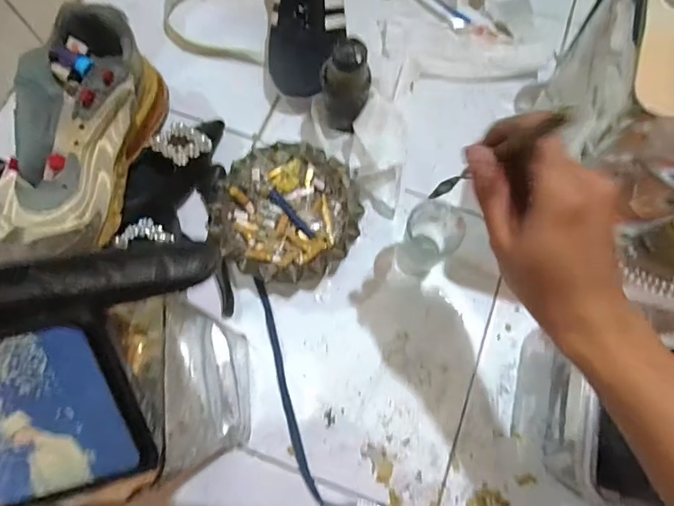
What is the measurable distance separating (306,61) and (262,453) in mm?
414

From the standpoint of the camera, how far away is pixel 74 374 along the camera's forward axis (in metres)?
0.17

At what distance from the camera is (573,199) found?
231 mm

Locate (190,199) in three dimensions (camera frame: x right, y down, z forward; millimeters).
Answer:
(-159, -59, 489)

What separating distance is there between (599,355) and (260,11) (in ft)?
1.81

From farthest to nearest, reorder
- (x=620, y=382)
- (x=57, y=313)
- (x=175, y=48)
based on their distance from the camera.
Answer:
(x=175, y=48)
(x=620, y=382)
(x=57, y=313)

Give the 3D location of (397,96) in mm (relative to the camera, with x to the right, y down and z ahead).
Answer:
(69, -181, 520)

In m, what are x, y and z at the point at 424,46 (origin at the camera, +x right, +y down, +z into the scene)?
(0.107, -0.252, 0.548)

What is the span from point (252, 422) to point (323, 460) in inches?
2.91

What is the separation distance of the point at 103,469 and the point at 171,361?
51 millimetres

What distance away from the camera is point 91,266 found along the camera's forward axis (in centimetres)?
18.9

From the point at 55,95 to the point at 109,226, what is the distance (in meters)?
0.11

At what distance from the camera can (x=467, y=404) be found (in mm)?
426

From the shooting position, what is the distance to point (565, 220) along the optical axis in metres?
0.23

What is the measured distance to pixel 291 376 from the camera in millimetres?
429

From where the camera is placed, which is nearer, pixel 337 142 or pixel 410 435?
pixel 410 435

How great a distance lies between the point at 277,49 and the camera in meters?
0.51

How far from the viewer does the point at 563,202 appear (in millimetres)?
233

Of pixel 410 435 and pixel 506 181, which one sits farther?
pixel 410 435

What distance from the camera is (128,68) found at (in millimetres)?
408

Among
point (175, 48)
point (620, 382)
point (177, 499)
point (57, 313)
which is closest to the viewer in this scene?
point (57, 313)

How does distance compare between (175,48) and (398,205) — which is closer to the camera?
(398,205)

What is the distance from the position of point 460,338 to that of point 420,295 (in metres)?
0.06
